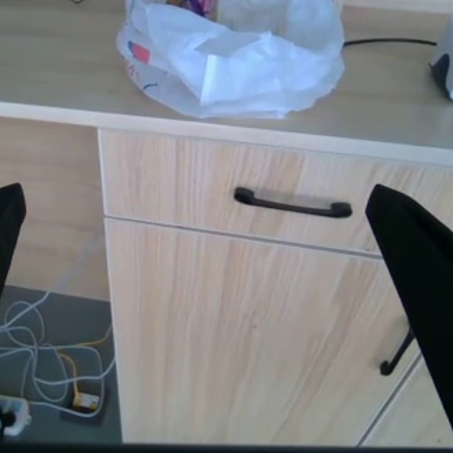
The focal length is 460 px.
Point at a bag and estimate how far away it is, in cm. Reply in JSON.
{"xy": [251, 65], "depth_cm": 36.4}
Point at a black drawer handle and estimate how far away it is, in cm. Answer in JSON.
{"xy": [339, 209], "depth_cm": 45.1}
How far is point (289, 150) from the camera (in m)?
0.43
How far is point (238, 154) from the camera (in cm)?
44.4
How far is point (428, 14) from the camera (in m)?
0.70
